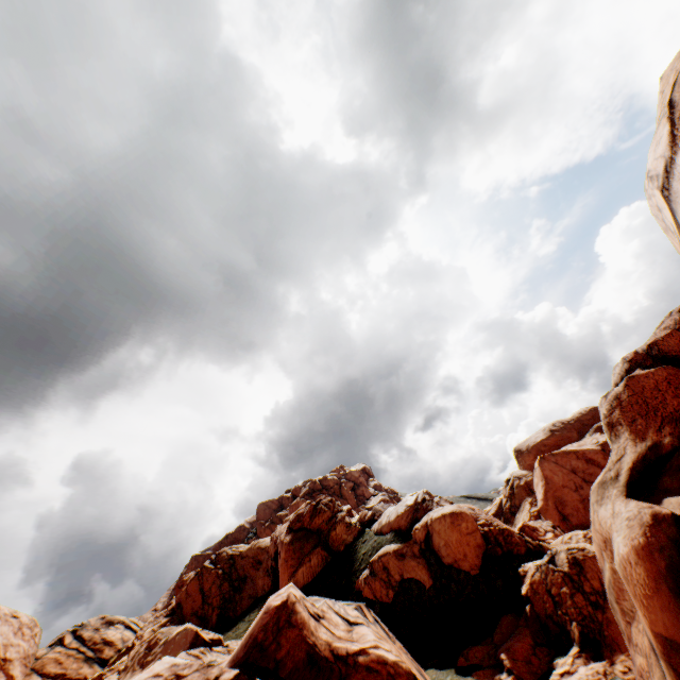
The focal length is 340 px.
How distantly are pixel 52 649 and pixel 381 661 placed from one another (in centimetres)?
8467

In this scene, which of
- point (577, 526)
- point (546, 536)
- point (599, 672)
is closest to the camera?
point (599, 672)

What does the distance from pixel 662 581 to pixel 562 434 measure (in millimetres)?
72327

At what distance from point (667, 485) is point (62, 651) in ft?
309

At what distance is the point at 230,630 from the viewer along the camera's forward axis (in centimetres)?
4688

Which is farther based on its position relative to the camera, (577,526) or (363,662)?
(577,526)

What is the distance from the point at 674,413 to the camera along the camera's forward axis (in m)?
11.5

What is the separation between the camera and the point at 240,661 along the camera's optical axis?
39.1 feet

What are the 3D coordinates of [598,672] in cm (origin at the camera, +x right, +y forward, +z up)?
(1374, 1806, -1764)

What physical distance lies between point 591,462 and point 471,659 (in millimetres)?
44873

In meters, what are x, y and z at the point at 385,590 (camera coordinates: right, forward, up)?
(4.23, 31.88, -23.46)

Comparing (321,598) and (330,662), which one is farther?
(321,598)

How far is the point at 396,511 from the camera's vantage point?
38.6 m

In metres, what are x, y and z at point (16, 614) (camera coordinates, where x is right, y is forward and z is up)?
(-57.18, 60.09, -48.54)

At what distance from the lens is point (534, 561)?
85.5ft

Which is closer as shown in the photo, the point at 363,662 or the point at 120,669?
the point at 363,662

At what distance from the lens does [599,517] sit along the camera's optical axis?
10.7 meters

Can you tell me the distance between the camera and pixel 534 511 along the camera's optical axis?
59.6 m

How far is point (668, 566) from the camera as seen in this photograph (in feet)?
23.3

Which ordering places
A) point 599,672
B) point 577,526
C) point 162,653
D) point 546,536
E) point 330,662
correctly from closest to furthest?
point 330,662 → point 599,672 → point 162,653 → point 546,536 → point 577,526

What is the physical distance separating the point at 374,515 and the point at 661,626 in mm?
42828

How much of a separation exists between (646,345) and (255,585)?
205 feet

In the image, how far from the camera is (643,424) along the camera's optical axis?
38.9 feet
